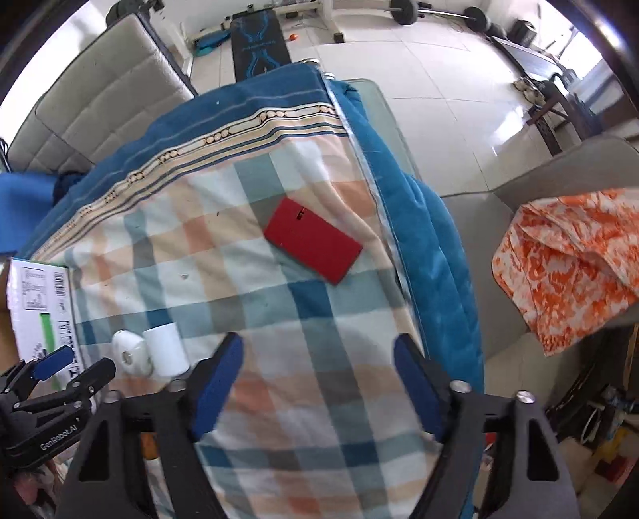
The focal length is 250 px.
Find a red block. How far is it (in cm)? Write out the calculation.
Position in the image: (314, 242)
Edge pixels: (272, 215), (350, 267)
Apparent span = sqrt((350 - 272)^2 + (267 - 215)^2) = 94 px
Actual span ≈ 6.5 cm
Depth = focal length * actual span / apparent span = 250 * 6.5 / 94 = 17.3 cm
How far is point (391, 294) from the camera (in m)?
0.163
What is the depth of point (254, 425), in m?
0.172
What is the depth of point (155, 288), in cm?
18.5
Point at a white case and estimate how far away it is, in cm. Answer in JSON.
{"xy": [130, 351], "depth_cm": 16.7}
